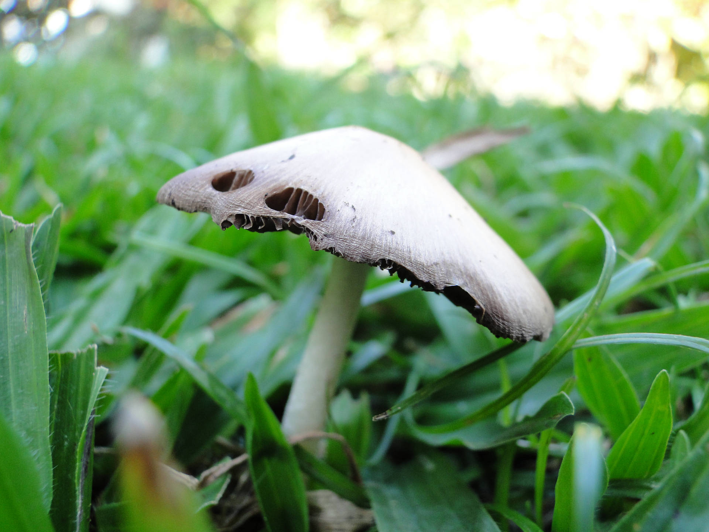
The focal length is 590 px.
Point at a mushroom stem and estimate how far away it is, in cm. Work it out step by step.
Pixel: (325, 350)
Opposite edges: (296, 435), (353, 263)
Apparent size = sqrt((353 - 296)^2 + (435 - 263)^2) = 181 px
Physical size: about 2.7 cm
Depth = focal length * physical size / apparent size = 590 * 2.7 / 181 = 8.8 cm
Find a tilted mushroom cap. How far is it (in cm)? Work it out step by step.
Pixel: (373, 220)
Opposite edges: (186, 171), (551, 305)
Apparent size = sqrt((551 - 186)^2 + (305 - 171)^2) = 389 px
Physical size: about 4.8 cm
Depth = focal length * physical size / apparent size = 590 * 4.8 / 389 = 7.3 cm
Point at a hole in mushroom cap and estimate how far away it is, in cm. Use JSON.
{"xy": [296, 204], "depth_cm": 7.3}
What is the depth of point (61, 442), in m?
0.067
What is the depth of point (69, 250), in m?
0.122
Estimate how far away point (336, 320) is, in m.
0.089
